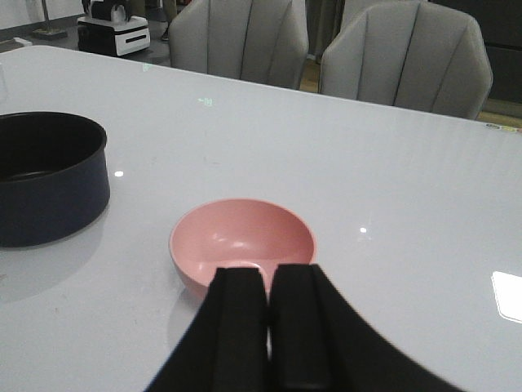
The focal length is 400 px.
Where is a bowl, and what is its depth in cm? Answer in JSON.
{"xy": [250, 233], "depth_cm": 42.3}
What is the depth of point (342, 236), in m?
0.474
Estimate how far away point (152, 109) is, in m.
0.752
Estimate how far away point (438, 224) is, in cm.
50.8
